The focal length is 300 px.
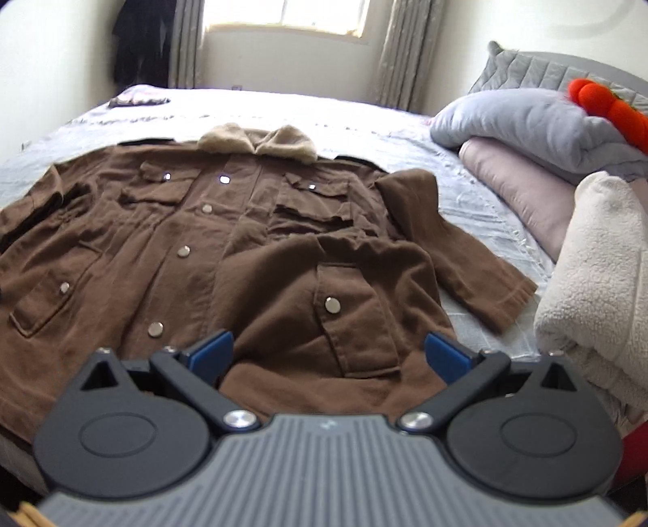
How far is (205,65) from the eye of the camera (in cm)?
193.5

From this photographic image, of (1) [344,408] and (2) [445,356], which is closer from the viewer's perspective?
(2) [445,356]

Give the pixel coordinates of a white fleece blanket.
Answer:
(600,276)

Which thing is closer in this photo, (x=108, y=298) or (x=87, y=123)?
(x=108, y=298)

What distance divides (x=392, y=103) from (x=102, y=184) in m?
2.337

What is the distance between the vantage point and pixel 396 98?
216.8 centimetres

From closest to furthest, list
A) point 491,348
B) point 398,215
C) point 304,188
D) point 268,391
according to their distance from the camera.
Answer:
point 268,391, point 491,348, point 398,215, point 304,188

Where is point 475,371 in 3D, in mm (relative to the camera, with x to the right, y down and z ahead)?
(42, 30, 74)

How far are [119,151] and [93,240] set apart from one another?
11.42 inches

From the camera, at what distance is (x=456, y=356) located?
9.9 centimetres

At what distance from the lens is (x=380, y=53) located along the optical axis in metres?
2.034

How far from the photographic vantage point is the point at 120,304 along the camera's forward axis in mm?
236

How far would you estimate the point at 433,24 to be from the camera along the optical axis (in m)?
1.777

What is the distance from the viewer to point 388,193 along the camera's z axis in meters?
0.407

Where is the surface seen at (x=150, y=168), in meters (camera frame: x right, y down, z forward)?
(-0.329, -0.181, 0.474)

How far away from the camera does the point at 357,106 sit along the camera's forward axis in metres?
1.425

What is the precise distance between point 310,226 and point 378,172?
9.95 inches

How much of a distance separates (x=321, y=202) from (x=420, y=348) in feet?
0.955
